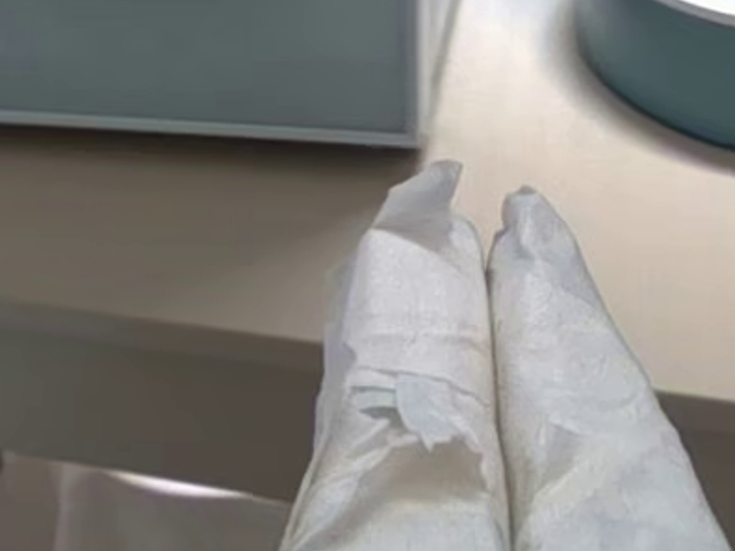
Estimate the distance from the camera to the spot at pixel 299,225. Report lengths in inches.
Answer:
17.7 inches.
Estimate the distance from the camera to the spot at pixel 12,525. Report lengths in inches.
Answer:
37.9 inches.
Estimate the distance from the camera to the spot at pixel 51,216. Report lengths in inches.
Answer:
18.2 inches.
Estimate the distance from the camera to the spot at pixel 715,115. Report lengths in inches.
Answer:
18.7 inches.
Estimate the distance from the camera to the spot at pixel 357,182. Report lengths in inches.
Answer:
18.5 inches.
Estimate the distance from the camera to the spot at pixel 711,160. Report lengths in inches.
Answer:
18.7 inches.
Depth of the spot at pixel 294,186 from the viewer, in inches?
Answer:
18.4 inches.
